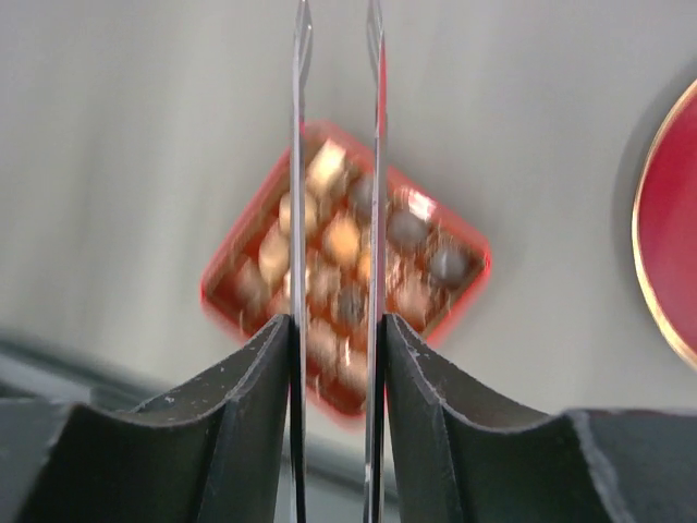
Which direction, right or left, would you tug the glossy round red plate near x=664, y=220 to get it farther from the middle of the image?
=> right
Sliding the glossy round red plate near x=664, y=220 straight sideways out of the frame, which way is the shorter trip, left or right?
=> right
